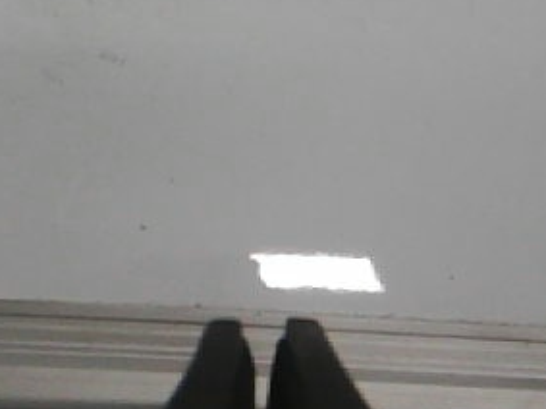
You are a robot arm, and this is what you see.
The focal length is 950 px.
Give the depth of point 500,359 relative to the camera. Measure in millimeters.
Its depth is about 193 millimeters.

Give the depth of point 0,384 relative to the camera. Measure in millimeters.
Its depth is about 177 millimeters.

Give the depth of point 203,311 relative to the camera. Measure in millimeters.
Its depth is about 197 millimeters.

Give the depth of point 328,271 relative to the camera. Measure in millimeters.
Its depth is about 198 millimeters.

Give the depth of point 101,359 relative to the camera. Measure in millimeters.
Its depth is about 187 millimeters.

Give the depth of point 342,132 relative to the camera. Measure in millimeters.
Its depth is about 198 millimeters.

